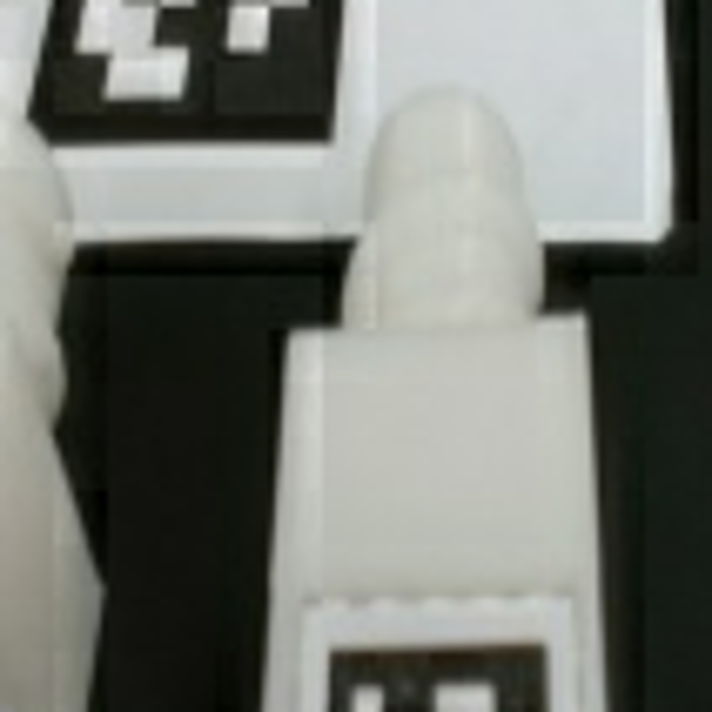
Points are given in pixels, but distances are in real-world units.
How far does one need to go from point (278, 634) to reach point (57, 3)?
0.345 ft

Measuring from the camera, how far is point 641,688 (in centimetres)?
12.3

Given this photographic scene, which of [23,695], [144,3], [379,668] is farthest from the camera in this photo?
[144,3]

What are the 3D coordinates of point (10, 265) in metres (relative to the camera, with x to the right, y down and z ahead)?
(-0.040, -0.006, 0.128)

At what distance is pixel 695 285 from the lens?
0.14 metres

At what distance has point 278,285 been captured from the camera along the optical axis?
0.15m

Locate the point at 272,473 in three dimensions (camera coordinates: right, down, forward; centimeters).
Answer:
(-1.1, 0.9, 14.0)

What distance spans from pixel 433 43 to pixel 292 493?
0.08 m

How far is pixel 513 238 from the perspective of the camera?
12.2 centimetres

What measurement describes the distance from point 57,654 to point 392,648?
4.6cm

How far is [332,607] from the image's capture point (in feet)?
0.31

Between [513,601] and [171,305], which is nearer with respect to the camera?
[513,601]

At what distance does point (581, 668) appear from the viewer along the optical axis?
3.55 inches

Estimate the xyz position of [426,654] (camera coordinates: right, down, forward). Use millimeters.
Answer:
(6, 15, 92)

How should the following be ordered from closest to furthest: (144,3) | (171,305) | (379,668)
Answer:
(379,668), (171,305), (144,3)

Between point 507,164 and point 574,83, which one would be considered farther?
point 574,83

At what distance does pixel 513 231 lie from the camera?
122 millimetres

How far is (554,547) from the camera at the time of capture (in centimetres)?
9.5

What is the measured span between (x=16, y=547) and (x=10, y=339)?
0.47 inches

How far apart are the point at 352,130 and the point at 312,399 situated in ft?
0.20

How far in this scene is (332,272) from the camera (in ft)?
0.50

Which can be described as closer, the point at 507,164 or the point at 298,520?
the point at 298,520

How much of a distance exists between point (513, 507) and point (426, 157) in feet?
0.12
